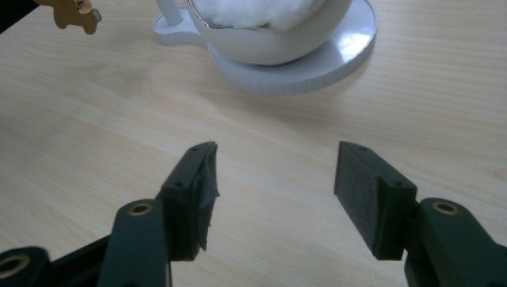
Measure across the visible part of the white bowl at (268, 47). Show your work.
True size ≈ 10.2 cm
Opposite edges: (200, 32), (333, 32)
Apparent size = 333 - 200 = 133 px
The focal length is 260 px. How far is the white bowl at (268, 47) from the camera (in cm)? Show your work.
Distance = focal length · true size / apparent size = 260 · 10.2 / 133 = 19.9 cm
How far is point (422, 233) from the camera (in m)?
0.07
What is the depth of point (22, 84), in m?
0.33
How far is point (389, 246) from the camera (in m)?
0.08
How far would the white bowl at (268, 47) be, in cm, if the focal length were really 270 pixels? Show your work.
Distance = focal length · true size / apparent size = 270 · 10.2 / 133 = 20.7 cm
